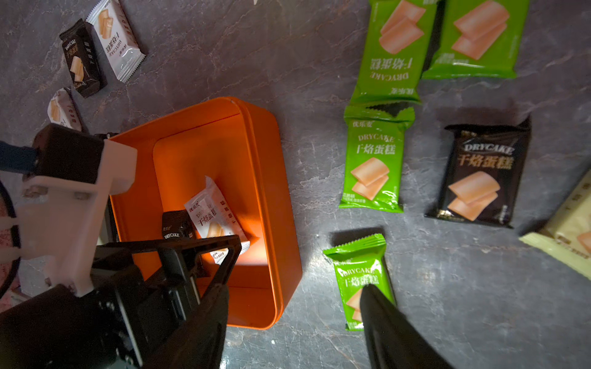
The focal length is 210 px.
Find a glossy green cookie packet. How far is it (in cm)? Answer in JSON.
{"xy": [401, 19], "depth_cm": 15.1}
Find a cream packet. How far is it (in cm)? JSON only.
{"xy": [214, 219], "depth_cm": 23.3}
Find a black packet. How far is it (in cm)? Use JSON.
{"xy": [489, 150], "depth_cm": 13.9}
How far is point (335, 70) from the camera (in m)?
0.18
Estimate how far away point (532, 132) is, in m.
0.14
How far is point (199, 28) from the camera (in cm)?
23.1
